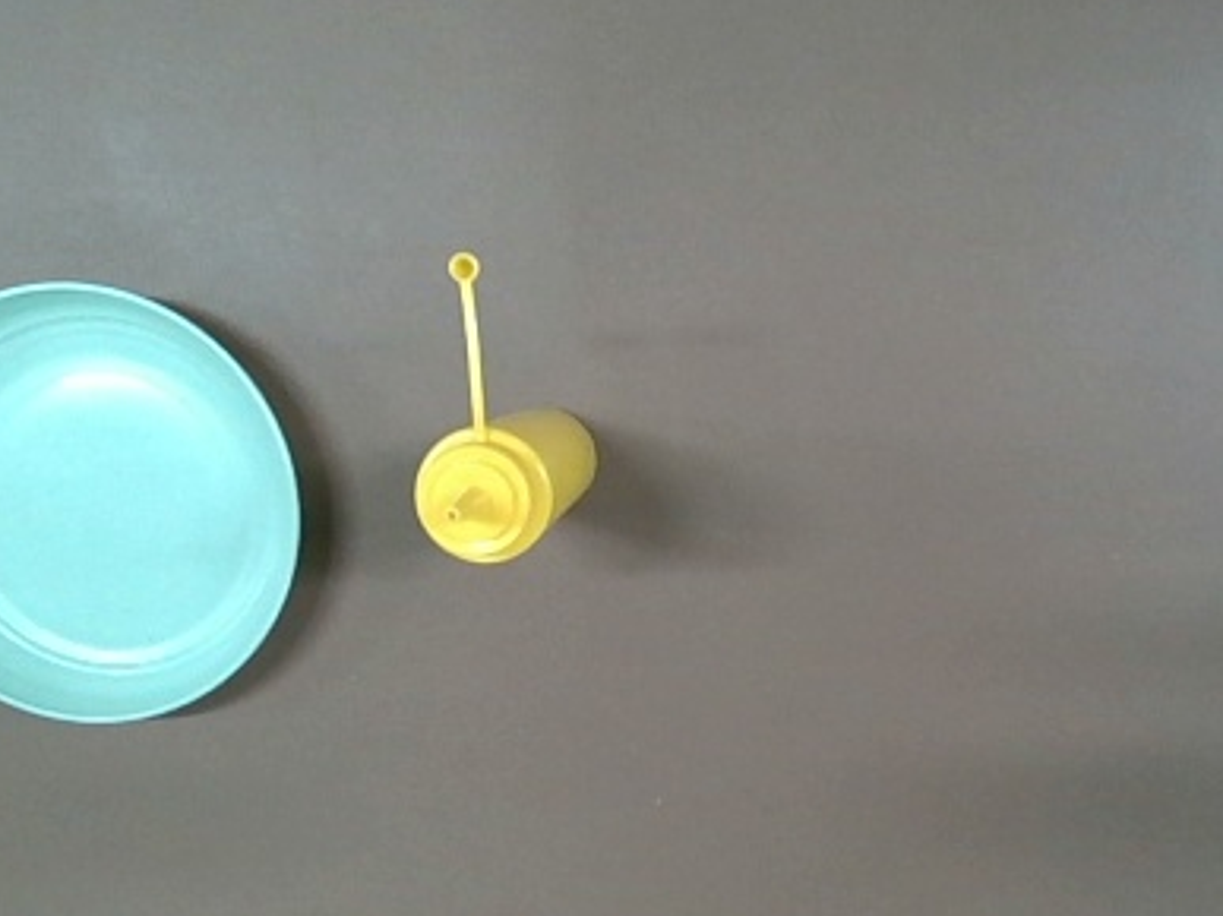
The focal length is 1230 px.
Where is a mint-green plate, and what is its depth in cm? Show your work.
Position in the image: (77, 462)
Opposite edges: (80, 285), (80, 721)
Size in the image = 721 - 285 = 436 px
Actual size ≈ 19.8 cm
Depth = focal length × actual size / size in the image = 1230 × 19.8 / 436 = 55.9 cm
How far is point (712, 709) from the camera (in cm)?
57.8
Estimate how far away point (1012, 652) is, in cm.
57.2
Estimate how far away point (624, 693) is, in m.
0.58
